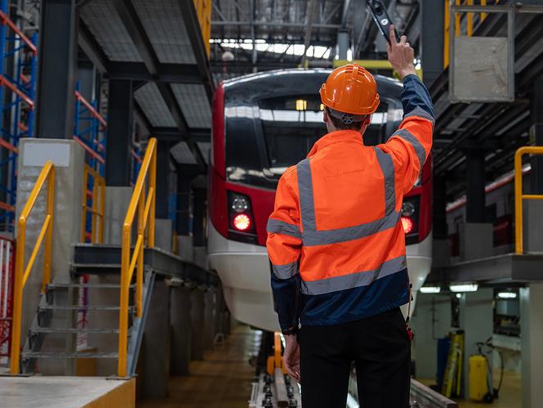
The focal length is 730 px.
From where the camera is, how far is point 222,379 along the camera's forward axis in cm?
1505

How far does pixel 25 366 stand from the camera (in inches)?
228

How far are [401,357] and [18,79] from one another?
16708 mm

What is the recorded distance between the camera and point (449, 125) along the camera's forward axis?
40.2ft

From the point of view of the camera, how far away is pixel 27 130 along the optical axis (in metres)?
19.0

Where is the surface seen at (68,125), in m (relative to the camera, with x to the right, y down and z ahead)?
(-2.05, -0.79, 7.38)

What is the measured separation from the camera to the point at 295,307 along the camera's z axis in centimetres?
226

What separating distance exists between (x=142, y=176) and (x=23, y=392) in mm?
2403

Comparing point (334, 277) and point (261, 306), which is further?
point (261, 306)

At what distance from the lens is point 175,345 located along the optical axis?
51.5 feet

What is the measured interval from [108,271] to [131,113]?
151 inches

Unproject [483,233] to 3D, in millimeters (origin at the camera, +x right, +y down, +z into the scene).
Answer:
(4107, 571, 14344)

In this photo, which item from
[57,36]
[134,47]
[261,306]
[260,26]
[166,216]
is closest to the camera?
[261,306]

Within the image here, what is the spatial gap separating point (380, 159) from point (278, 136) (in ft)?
15.3

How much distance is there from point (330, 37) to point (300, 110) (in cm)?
1688

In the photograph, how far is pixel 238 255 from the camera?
6.32 m

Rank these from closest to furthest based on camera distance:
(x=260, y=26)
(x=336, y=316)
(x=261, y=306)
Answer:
(x=336, y=316), (x=261, y=306), (x=260, y=26)

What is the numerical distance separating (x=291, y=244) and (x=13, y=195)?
15.7 meters

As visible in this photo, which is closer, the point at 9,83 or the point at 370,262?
the point at 370,262

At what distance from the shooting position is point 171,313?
15.5 metres

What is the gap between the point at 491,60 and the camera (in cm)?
785

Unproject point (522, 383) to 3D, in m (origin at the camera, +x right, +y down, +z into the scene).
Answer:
(3.04, 2.17, 8.95)
